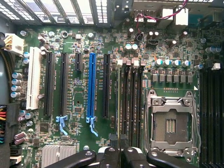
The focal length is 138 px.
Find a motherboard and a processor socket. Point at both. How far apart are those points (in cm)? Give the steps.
Motherboard: pixel (80, 139), depth ≈ 19.8 cm
Processor socket: pixel (171, 122), depth ≈ 20.0 cm
Gap in the image plane ≈ 13.4 cm
Depth gap = 20.0 - 19.8 = 0.2 cm
Total distance = sqrt(gap in the image plane^2 + depth gap^2) = sqrt(13.4^2 + 0.2^2) = 13.4 cm
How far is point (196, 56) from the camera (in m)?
0.208
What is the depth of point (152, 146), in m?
0.194
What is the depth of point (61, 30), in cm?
20.6
